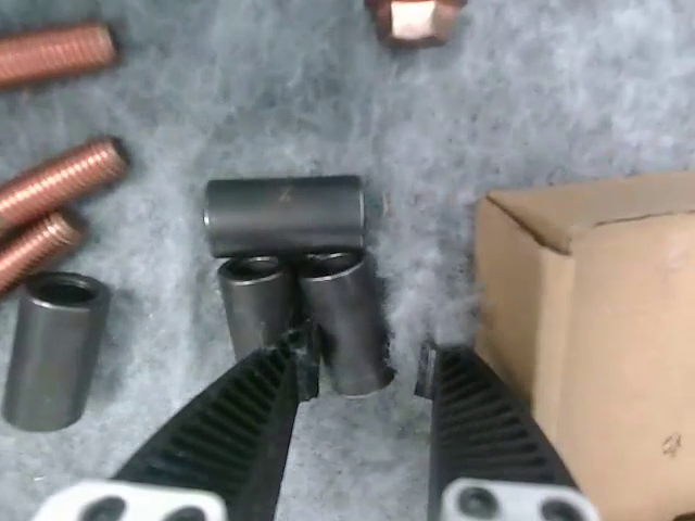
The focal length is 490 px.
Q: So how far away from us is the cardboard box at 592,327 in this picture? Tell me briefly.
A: Somewhere near 0.149 metres.
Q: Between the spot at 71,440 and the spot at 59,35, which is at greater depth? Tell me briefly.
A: the spot at 71,440
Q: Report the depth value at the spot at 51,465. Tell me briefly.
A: I'd estimate 0.142 metres.
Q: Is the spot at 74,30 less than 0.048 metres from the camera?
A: nope
